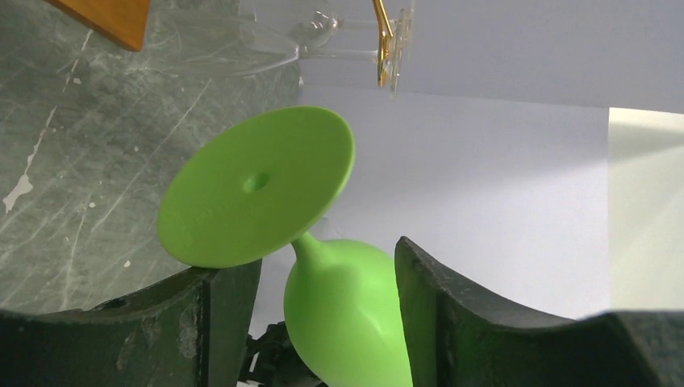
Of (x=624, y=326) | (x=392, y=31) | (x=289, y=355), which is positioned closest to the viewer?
(x=624, y=326)

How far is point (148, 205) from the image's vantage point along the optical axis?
50.2 centimetres

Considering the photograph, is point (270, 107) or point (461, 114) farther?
point (461, 114)

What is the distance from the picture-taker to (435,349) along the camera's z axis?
8.0 cm

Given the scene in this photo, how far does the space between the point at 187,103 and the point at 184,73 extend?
0.150ft

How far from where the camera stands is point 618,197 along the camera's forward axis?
0.929 metres

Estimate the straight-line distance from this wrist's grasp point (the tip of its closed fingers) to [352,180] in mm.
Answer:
835

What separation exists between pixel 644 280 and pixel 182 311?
44.62 inches

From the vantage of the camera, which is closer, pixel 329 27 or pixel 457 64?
pixel 329 27

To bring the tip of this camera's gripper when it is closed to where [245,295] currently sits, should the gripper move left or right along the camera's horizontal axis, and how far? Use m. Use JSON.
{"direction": "left", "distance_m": 0.027}

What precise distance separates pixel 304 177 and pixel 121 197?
0.439 m

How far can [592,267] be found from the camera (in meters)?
0.831

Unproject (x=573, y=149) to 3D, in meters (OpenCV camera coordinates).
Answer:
(0.619, -0.123, 0.916)

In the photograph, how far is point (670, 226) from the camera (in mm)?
890

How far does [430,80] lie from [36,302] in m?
0.937

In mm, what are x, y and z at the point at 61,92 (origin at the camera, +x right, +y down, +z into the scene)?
(-292, -108, 359)

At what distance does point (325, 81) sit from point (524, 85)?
558 mm

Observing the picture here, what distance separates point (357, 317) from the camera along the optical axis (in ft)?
0.545

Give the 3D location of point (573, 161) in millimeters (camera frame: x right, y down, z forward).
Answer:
(613, -90, 908)

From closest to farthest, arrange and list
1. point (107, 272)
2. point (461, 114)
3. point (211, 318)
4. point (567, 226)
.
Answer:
point (211, 318) < point (107, 272) < point (567, 226) < point (461, 114)

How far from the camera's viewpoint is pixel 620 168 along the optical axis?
0.950 meters

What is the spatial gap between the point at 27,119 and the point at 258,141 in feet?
1.113

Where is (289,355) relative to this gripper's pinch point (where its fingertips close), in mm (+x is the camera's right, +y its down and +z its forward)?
(-48, 150, 213)

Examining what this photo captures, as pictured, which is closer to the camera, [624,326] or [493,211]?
[624,326]

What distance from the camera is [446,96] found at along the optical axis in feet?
3.339

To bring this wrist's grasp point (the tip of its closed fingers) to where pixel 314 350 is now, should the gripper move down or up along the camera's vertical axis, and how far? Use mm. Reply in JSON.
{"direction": "down", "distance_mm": 60}

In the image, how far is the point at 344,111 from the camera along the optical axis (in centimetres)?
105.2
